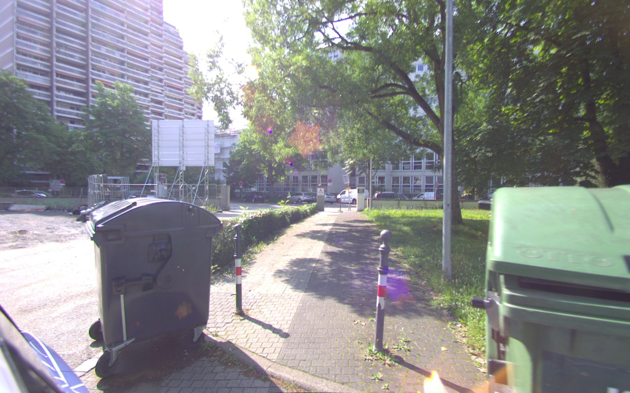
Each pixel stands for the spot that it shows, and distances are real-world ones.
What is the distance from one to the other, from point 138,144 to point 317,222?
21256mm

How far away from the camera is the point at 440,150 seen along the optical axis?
11903 millimetres

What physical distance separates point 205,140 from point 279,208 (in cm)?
2153

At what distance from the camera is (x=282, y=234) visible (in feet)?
27.6

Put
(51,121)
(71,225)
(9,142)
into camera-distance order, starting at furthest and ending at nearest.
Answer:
(51,121), (9,142), (71,225)

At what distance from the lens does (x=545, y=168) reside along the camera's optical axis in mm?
12452

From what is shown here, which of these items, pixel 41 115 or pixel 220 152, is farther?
pixel 41 115

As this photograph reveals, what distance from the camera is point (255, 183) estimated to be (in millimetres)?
47568

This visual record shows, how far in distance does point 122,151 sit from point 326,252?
27185 millimetres

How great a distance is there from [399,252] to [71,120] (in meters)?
75.8

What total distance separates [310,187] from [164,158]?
32639 millimetres

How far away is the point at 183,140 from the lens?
25.0m

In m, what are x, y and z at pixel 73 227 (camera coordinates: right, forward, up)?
(-11.69, 16.19, -1.54)

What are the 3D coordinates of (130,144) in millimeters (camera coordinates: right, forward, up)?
(-15408, 28077, 4248)

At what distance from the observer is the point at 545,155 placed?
12550 millimetres

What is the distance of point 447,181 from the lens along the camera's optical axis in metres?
50.8

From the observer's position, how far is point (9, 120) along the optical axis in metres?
30.4

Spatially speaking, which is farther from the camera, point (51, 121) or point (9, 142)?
point (51, 121)

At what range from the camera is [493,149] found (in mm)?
15053

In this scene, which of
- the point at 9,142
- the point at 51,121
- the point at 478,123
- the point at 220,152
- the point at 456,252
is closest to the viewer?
the point at 456,252

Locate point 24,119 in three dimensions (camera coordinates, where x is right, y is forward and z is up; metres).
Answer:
(-27.41, 31.40, 7.11)

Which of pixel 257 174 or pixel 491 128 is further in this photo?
pixel 257 174

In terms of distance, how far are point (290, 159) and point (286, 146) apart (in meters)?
0.84
